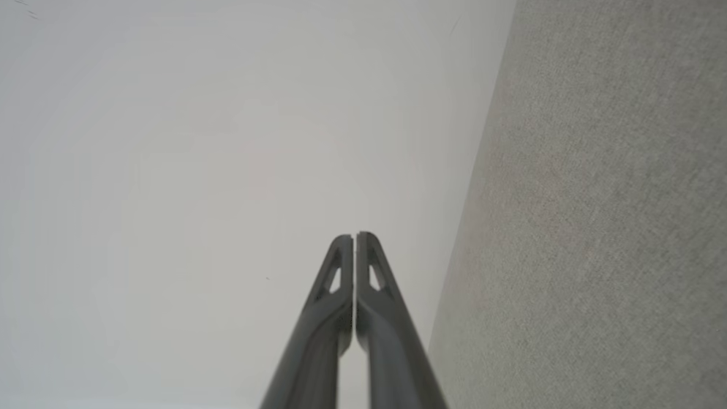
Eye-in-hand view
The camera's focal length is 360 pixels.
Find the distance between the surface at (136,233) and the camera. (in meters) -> About 0.57 m.
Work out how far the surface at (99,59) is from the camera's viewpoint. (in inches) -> About 18 in.
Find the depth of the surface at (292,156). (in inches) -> About 21 in.
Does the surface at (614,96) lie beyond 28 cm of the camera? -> No.
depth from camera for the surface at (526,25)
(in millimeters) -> About 296 mm.
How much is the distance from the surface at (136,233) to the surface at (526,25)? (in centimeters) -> About 60 cm.
